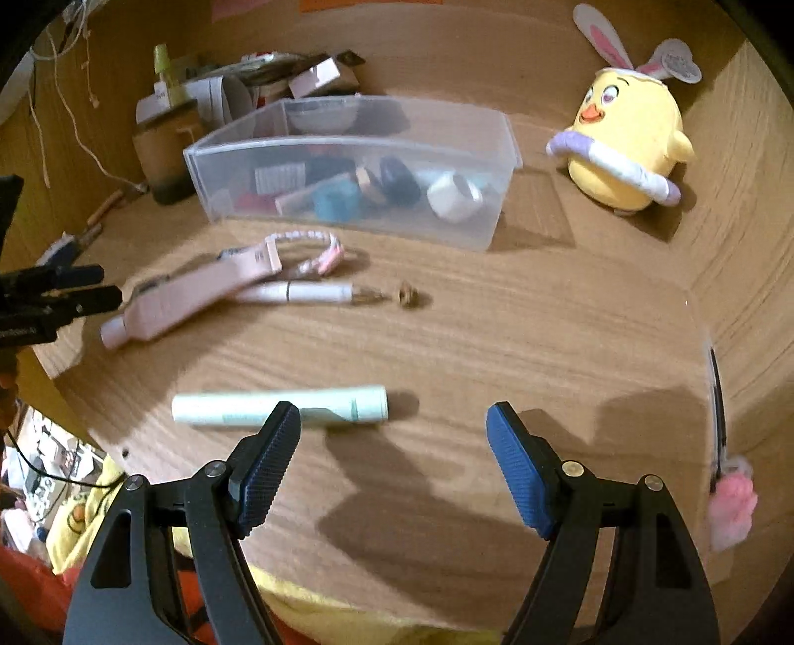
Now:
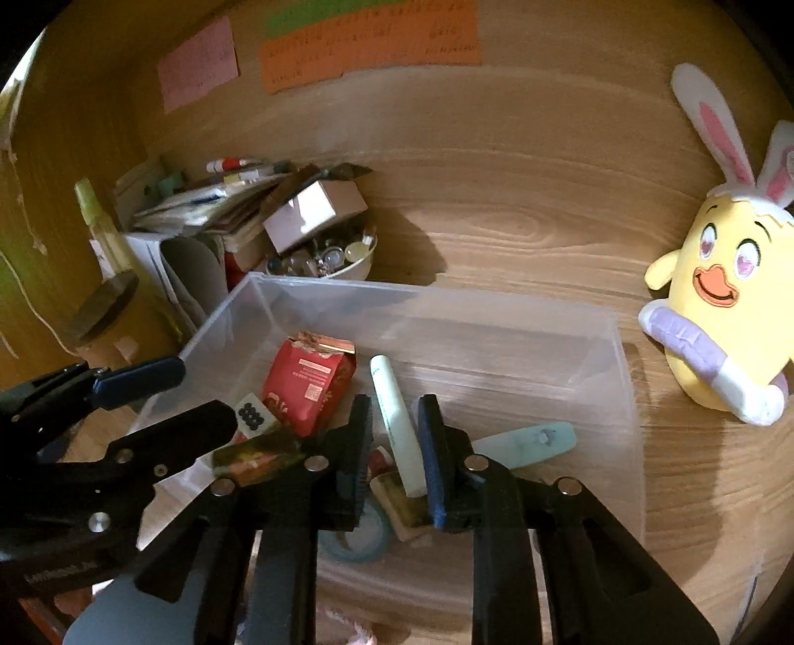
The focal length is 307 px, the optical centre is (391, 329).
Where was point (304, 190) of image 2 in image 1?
[320, 63]
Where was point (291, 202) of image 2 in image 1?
[310, 69]
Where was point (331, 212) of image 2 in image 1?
[337, 74]
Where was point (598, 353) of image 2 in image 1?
[500, 135]
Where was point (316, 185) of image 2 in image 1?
[330, 60]
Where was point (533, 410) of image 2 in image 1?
hidden
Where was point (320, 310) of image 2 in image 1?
[324, 119]
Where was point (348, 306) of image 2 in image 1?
[344, 114]
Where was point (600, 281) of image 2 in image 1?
[524, 143]
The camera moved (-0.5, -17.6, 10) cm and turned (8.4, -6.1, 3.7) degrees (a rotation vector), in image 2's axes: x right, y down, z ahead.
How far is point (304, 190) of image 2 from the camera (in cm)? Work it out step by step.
Match in image 1: (320, 63)
Lens distortion: too large to triangulate
Depth ≈ 22.8 cm
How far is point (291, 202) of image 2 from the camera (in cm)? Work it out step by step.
Match in image 1: (310, 69)
Lens distortion: too large to triangulate
Depth ≈ 23.5 cm
